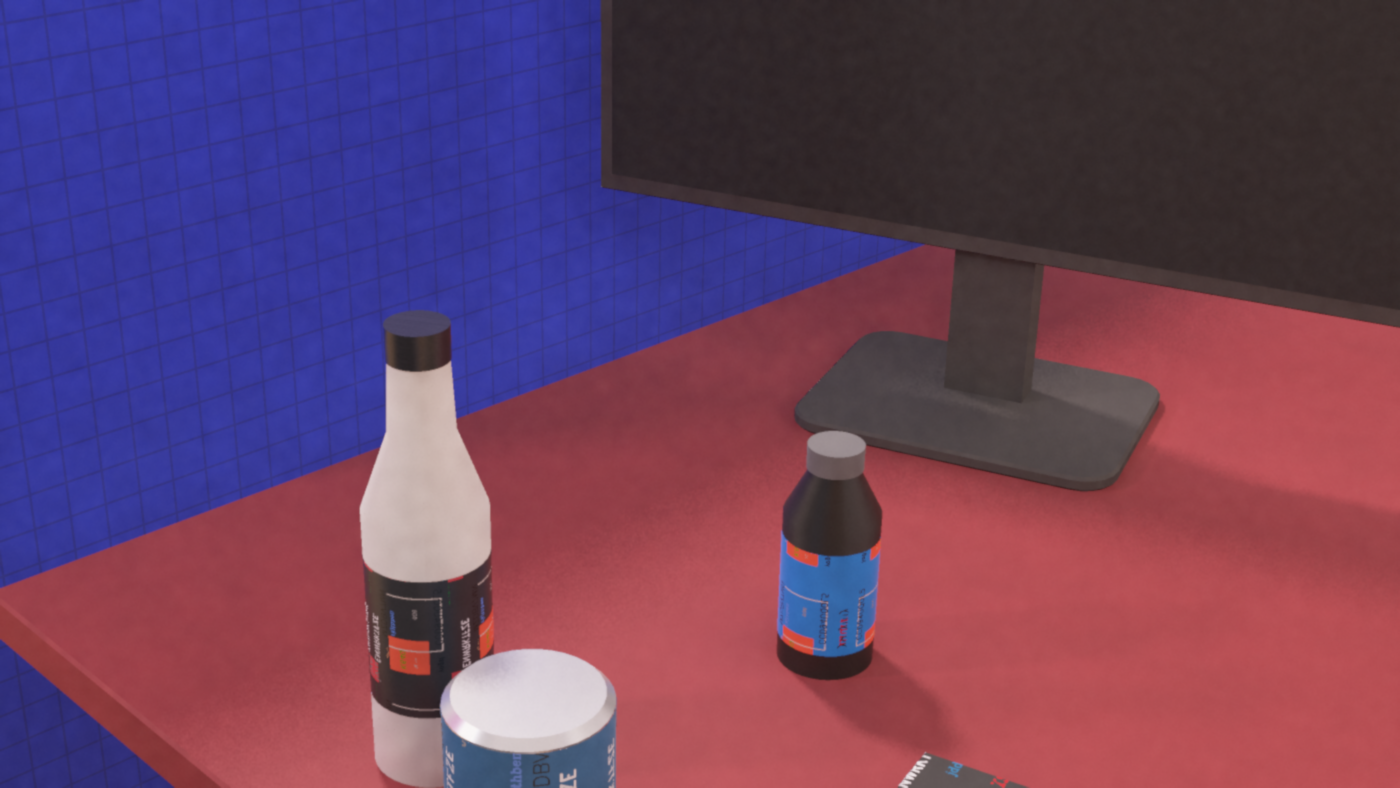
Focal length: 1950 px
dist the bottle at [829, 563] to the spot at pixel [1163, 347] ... 0.5 m
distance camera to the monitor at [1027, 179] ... 1.2 m
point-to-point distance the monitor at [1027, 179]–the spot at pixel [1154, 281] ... 0.1 m
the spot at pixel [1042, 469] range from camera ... 1.2 m
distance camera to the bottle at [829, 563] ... 1.0 m
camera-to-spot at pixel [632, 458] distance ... 1.3 m
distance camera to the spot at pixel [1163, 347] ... 1.4 m
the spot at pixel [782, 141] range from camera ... 1.3 m
